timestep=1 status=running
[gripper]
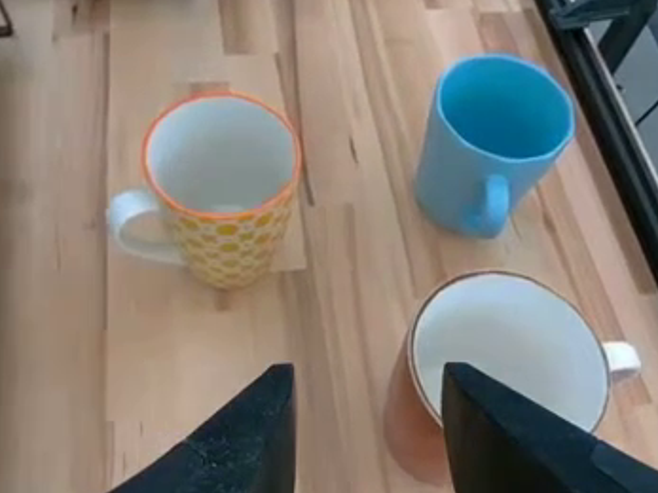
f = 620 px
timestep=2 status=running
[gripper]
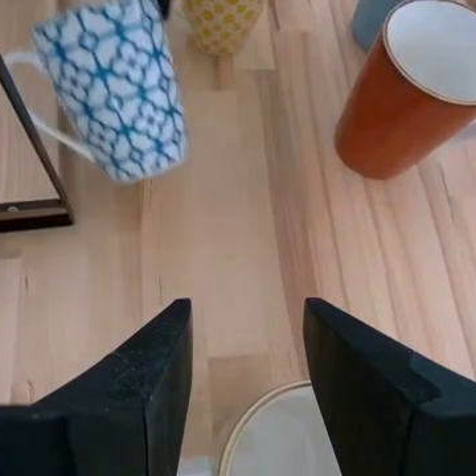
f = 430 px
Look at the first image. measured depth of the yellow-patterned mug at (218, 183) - 15.3 inches
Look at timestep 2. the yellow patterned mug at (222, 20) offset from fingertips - 0.2 inches left, 4.0 inches up, 12.3 inches forward
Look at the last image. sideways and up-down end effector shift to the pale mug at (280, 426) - 1.4 inches right, 6.9 inches down
